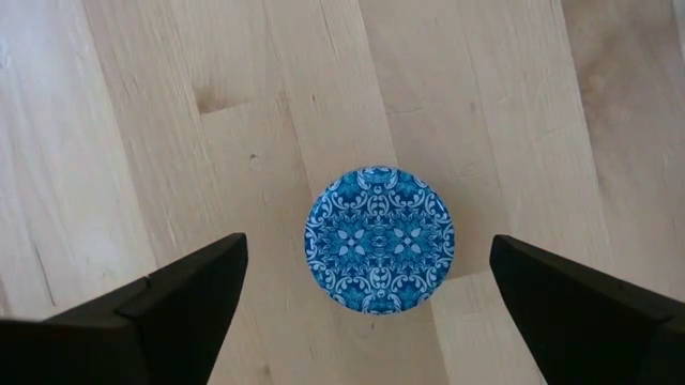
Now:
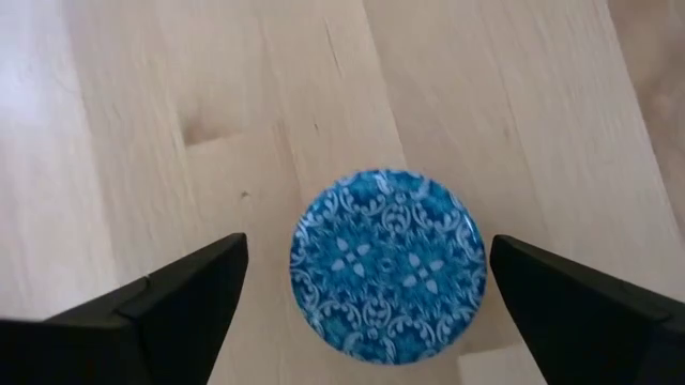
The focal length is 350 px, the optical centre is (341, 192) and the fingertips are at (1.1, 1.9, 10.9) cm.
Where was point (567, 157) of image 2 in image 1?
[521, 132]
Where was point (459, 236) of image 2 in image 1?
[427, 207]
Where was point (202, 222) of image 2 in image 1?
[217, 180]
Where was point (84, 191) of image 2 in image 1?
[110, 153]
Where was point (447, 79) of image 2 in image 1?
[427, 63]
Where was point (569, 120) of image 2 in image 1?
[524, 100]
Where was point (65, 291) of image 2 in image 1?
[101, 239]
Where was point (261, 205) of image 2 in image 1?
[268, 165]
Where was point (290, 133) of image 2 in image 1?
[291, 103]
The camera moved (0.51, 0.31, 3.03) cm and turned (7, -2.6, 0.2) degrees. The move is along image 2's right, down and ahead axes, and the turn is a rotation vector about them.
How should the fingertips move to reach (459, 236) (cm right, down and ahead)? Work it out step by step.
Match in image 1: (427, 207)
Lens distortion: small
With the camera's turn undone = (427, 207) rotated by (-7, 2.6, -0.2) degrees = (445, 250)
Parallax in x = 445 - 459 = -14 px
Pixels from centre = 445 - 341 = 104 px
Depth = (focal length * move right - pixels from centre * move ahead) / parallax = (350 * 0.51 - 104 * 3.03) / (-14) = (178.5 - 315.12) / (-14) = -136.62 / (-14) = 9.8 cm
Right of the camera = (x - centre x) * depth / focal length = (459 - 341) * 9.8 / 350 = 3.3 cm
Down from the camera = (y - centre y) * depth / focal length = (236 - 192) * 9.8 / 350 = 1.2 cm
From the fingertips = (right, down, depth) - fingertips = (3.3, 1.2, 9.8) - (1.1, 1.9, 10.9) = (2.2, -0.7, -1.1) cm
Between the fingers? maybe
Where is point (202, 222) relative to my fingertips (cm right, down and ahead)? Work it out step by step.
Match in image 1: (217, 180)
Lens distortion: small
With the camera's turn undone = (217, 180) rotated by (-7, 2.6, -0.2) degrees = (234, 223)
Parallax in x = 234 - 202 = 32 px
Pixels from centre = 234 - 341 = -107 px
Depth = (focal length * move right - pixels from centre * move ahead) / parallax = (350 * 0.51 - (-107) * 3.03) / 32 = (178.5 - (-324.21)) / 32 = 502.71 / 32 = 15.7 cm
Right of the camera = (x - centre x) * depth / focal length = (202 - 341) * 15.7 / 350 = -6.2 cm
Down from the camera = (y - centre y) * depth / focal length = (222 - 192) * 15.7 / 350 = 1.3 cm
From the fingertips = (right, down, depth) - fingertips = (-6.2, 1.3, 15.7) - (1.1, 1.9, 10.9) = (-7.3, -0.6, 4.8) cm
Between the fingers? no
